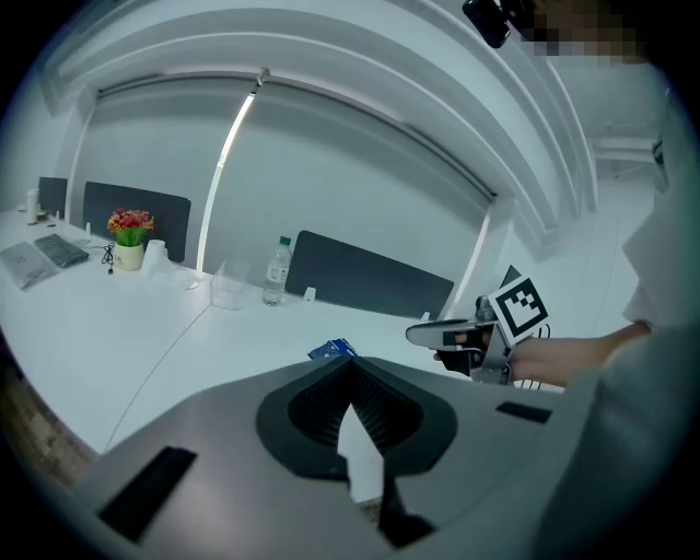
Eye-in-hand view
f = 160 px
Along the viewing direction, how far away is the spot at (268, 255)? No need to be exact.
80 cm
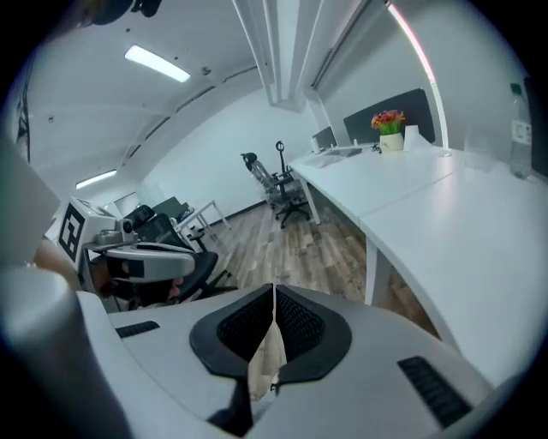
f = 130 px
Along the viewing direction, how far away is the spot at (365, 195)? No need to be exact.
26 cm
